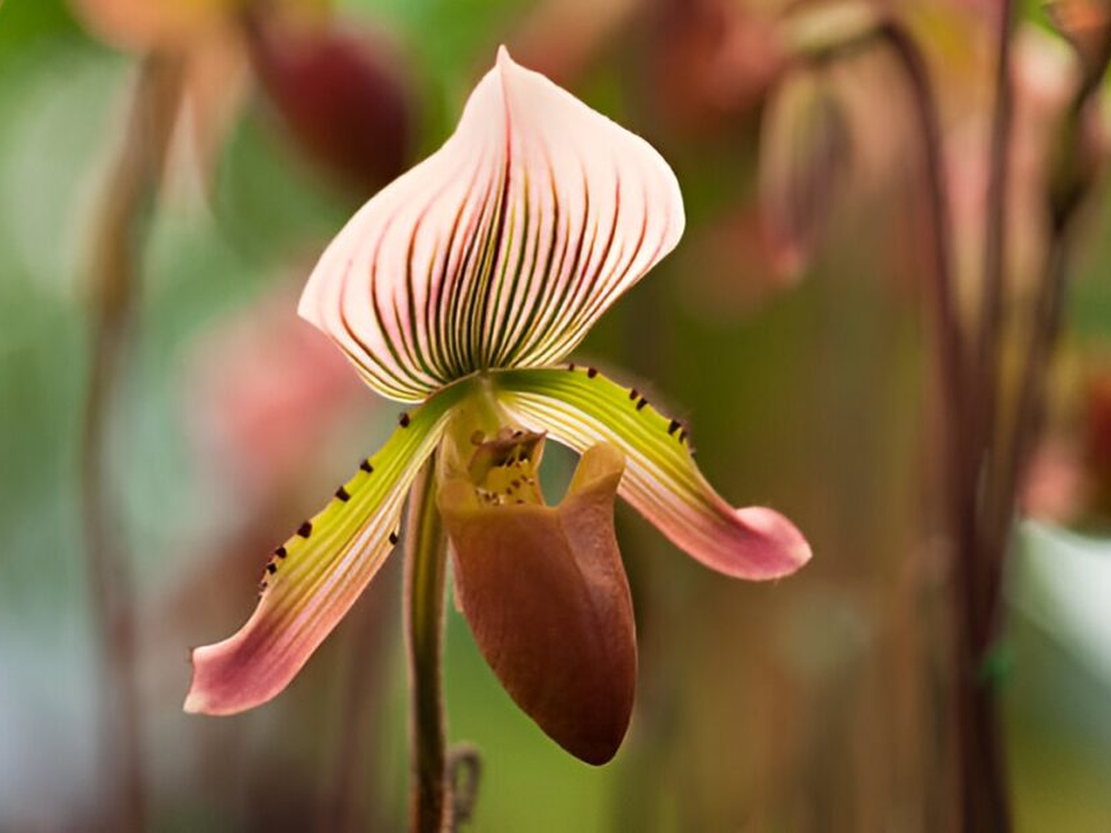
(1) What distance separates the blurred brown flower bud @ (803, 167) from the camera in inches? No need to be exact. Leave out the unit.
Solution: 12
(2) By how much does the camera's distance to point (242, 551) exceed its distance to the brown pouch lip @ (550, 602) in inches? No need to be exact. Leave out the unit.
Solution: 2
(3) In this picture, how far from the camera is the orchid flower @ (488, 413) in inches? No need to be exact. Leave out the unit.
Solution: 10
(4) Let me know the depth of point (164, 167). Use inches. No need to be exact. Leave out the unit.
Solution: 12
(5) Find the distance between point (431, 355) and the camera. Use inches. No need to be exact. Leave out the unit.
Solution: 10
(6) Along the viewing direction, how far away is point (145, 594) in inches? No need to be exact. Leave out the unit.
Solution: 12
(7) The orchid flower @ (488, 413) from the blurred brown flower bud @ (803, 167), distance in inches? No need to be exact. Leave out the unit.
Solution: 3
